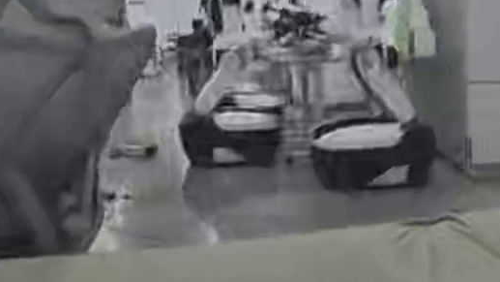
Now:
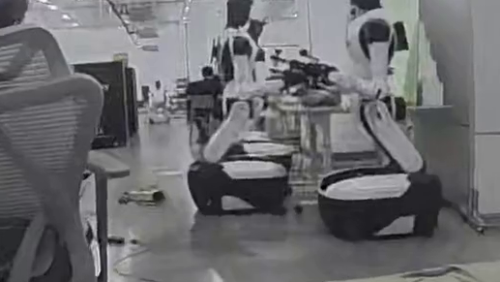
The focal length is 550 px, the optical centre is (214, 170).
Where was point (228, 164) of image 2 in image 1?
[219, 116]
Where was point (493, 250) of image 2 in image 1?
[487, 199]
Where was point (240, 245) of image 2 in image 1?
[232, 198]
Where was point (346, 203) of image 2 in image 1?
[338, 153]
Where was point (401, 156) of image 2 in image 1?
[394, 105]
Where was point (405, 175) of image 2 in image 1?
[398, 125]
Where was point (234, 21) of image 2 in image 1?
out of view
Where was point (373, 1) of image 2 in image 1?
out of view
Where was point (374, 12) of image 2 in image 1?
out of view
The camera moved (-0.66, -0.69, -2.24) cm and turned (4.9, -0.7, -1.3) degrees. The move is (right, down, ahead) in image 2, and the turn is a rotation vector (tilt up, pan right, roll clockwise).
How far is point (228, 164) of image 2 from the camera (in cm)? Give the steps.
In image 1: (219, 116)
Lens distortion: small
Without the rotation = (219, 116) rotated by (-4.9, 0.7, 1.3) degrees = (226, 163)
Disparity in x = 226 − 228 = -2 px, too small to triangulate
Estimated depth ≈ 387.4 cm
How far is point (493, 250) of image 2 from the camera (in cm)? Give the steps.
In image 1: (487, 199)
Lens distortion: too large to triangulate
Estimated depth ≈ 265.4 cm
